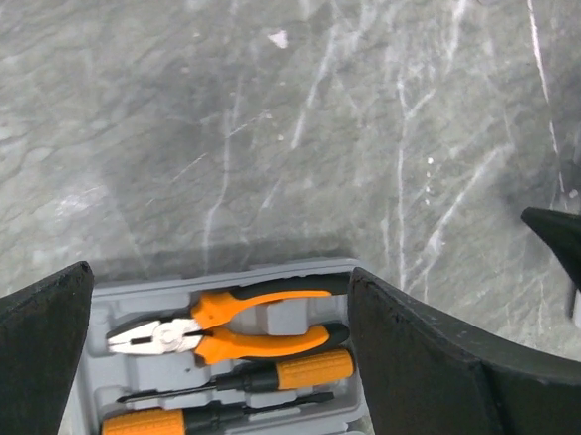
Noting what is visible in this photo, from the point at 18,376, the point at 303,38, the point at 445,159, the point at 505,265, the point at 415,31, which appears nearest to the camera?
the point at 18,376

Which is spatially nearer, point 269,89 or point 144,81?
point 144,81

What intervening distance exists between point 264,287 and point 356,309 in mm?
143

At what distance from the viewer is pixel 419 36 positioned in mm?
303

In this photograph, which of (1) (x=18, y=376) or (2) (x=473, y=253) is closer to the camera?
(1) (x=18, y=376)

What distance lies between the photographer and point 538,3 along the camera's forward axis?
1.066 ft

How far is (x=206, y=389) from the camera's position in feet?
0.93

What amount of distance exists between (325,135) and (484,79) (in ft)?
0.41

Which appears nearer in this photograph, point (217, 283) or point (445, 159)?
point (217, 283)

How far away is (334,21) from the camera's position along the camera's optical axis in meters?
0.28

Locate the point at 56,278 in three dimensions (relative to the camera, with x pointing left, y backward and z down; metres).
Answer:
(0.067, -0.115, 0.017)

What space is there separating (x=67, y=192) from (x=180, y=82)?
0.10 m

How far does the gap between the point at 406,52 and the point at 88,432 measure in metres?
0.33

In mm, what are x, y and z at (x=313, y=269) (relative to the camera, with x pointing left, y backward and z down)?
(-14, -283, 34)

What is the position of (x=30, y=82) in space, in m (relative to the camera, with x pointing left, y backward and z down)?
(0.153, -0.236, -0.080)

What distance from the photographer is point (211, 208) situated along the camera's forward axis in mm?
281

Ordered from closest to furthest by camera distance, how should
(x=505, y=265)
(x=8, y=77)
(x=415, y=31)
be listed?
1. (x=8, y=77)
2. (x=415, y=31)
3. (x=505, y=265)

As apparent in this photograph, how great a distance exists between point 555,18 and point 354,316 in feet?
1.00

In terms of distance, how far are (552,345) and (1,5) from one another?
0.47m

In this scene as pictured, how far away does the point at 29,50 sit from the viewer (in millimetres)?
234

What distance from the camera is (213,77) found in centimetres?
26.7

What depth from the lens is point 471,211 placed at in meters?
0.34

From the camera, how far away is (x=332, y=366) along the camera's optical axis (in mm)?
299
